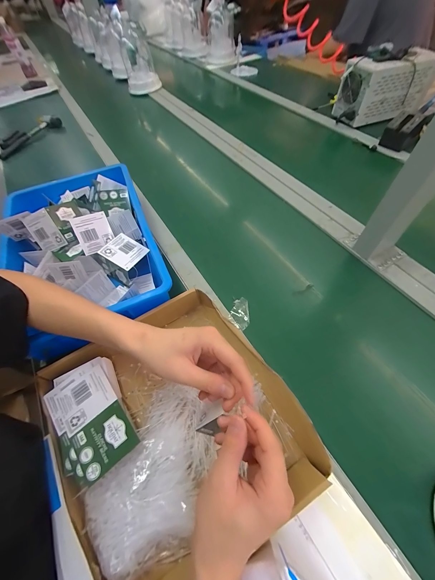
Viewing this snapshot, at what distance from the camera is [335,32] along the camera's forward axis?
46.21 inches

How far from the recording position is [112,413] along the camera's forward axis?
0.31 meters

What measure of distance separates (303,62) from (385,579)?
65.44 inches

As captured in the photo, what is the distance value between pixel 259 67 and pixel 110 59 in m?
0.75

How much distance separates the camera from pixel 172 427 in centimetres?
32.3

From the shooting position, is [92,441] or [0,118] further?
[0,118]

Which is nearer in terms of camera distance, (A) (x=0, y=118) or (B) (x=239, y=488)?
(B) (x=239, y=488)

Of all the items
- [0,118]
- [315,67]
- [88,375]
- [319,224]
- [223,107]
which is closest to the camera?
[88,375]

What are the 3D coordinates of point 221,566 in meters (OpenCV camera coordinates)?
(0.004, 0.224, 0.192)

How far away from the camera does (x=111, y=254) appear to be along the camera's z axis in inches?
17.35

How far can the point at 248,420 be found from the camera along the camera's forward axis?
0.729 feet

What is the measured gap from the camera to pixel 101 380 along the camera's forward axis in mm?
334

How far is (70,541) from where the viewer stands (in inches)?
11.44

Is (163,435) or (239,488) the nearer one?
(239,488)

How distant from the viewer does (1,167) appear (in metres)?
0.80

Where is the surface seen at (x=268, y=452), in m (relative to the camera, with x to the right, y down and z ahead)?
(0.044, 0.141, 0.206)

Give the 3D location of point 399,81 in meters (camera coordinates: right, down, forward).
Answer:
(0.532, -0.611, 0.692)

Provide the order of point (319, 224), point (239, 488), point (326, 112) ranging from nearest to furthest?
point (239, 488), point (319, 224), point (326, 112)

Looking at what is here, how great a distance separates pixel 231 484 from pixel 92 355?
10.43 inches

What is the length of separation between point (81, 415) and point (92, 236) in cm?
31.5

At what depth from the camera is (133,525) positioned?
264 millimetres

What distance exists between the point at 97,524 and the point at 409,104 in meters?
1.24

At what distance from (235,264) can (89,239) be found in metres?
0.85
